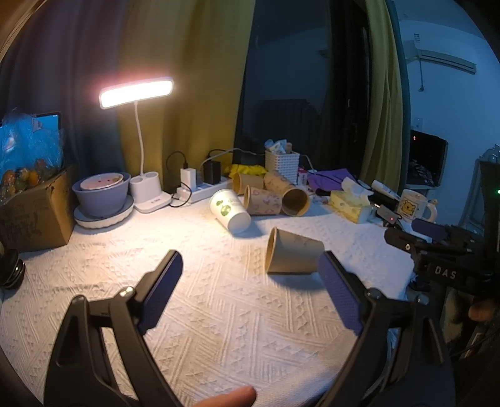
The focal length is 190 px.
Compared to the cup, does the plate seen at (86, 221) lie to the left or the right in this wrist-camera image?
left
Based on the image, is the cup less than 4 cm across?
no
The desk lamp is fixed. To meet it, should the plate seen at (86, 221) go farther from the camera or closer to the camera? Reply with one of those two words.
farther
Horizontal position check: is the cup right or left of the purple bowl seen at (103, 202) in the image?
right
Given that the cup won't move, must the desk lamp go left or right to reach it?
right
